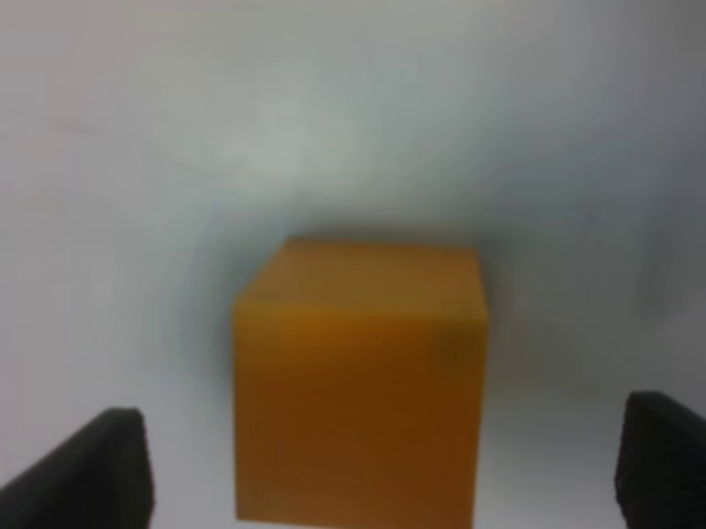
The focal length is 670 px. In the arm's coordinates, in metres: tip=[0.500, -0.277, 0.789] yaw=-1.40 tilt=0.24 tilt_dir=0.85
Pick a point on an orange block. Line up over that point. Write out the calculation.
Orange block: pixel (361, 338)
Where the gripper would land: (369, 432)
Offset right in the picture ≈ -0.001 m
Offset up in the picture ≈ 0.020 m
Picture right, in the arm's axes = (cos(yaw), sin(yaw)) = (cos(-1.40), sin(-1.40)) = (0.170, -0.985)
Picture up, in the arm's axes = (-sin(yaw), cos(yaw)) = (0.985, 0.170)
Move = offset right × picture right + offset up × picture up = -0.001 × (0.170, -0.985) + 0.020 × (0.985, 0.170) = (0.020, 0.004) m
Target = tip + move = (0.500, -0.277) + (0.020, 0.004) = (0.520, -0.273) m
Length of the move = √(0.020² + 0.004²) = 0.02040 m
Lined up before moving (within 0.02 m)? 0.02040 ≥ 0.02, so no
